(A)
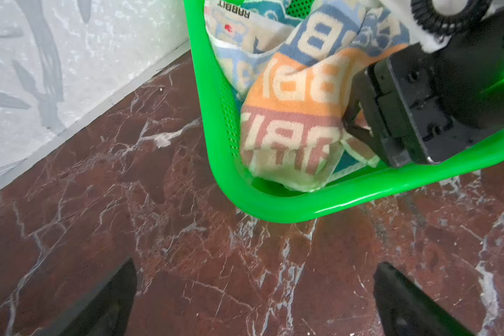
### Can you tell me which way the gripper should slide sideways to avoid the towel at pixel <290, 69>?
left

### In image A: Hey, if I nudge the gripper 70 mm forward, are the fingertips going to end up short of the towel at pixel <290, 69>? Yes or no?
yes

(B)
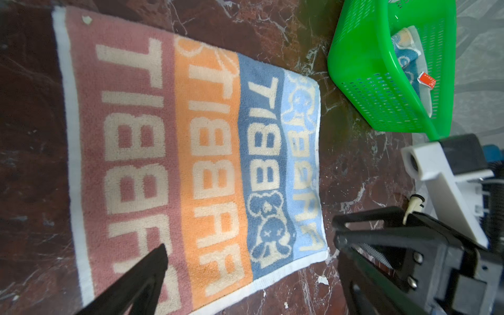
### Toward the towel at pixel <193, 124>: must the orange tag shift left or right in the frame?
left

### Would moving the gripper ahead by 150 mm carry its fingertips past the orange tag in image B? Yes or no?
no

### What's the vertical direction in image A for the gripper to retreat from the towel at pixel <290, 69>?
down

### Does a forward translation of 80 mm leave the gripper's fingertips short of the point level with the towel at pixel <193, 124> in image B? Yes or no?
yes

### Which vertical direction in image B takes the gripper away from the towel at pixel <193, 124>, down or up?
down

